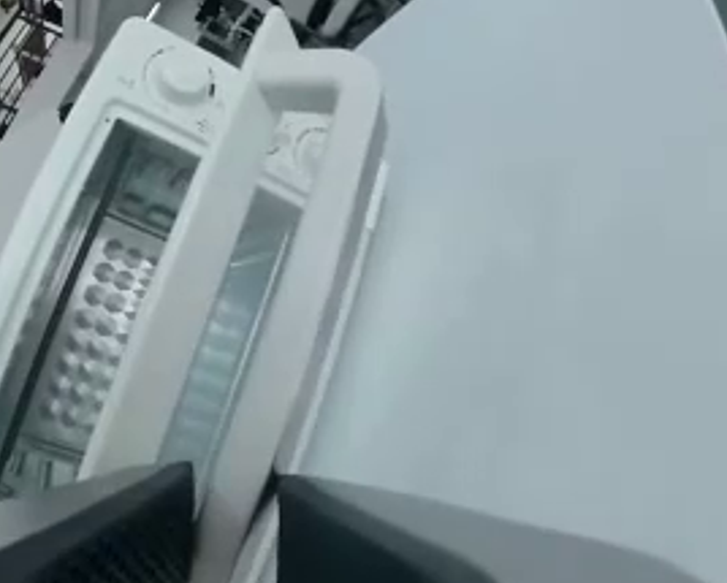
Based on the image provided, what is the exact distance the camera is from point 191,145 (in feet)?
0.86

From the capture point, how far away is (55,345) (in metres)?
0.39

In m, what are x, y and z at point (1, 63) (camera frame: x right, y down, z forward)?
(-5.027, -3.385, 3.873)

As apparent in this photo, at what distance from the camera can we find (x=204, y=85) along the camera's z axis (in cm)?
25.6

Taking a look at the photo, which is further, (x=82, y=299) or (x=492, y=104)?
(x=82, y=299)

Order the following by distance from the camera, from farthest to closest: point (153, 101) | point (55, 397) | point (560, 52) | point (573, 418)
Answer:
point (55, 397), point (560, 52), point (153, 101), point (573, 418)

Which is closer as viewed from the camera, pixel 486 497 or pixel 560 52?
pixel 486 497

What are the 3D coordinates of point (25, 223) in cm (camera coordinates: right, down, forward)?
(-20.2, -4.0, 19.1)

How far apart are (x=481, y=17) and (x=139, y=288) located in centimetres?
50.1

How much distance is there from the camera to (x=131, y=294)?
1.496ft

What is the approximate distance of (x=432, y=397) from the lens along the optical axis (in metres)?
0.27

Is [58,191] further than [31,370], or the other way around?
[31,370]

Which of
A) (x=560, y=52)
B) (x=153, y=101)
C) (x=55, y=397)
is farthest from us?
(x=55, y=397)

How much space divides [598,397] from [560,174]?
137 millimetres

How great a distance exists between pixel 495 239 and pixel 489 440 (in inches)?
5.01

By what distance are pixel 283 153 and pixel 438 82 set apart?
20.0cm

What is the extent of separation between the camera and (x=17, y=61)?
157.50 inches

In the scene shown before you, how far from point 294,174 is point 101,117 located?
150 mm

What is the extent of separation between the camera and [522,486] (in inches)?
8.09

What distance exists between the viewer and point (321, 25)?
87.19 inches

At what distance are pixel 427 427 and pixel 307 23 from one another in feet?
7.91

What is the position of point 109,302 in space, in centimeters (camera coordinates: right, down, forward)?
(-30.6, 1.7, 43.8)

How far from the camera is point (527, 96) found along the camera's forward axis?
30.6 centimetres
